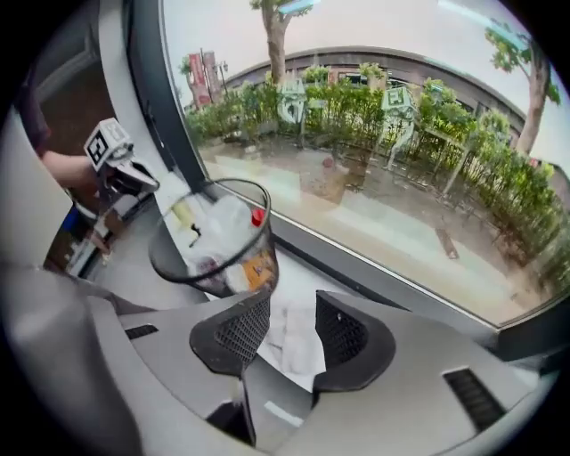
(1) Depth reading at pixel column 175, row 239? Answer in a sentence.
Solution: Pixel column 175, row 239 appears at a camera distance of 49.4 centimeters.
